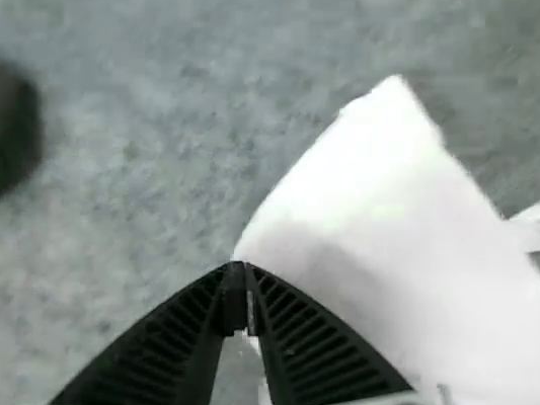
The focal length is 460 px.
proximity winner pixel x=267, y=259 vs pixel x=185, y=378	pixel x=185, y=378
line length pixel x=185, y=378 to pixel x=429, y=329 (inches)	3.5
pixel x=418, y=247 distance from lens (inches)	5.5
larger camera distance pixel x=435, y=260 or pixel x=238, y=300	pixel x=435, y=260
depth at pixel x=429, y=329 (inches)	5.8
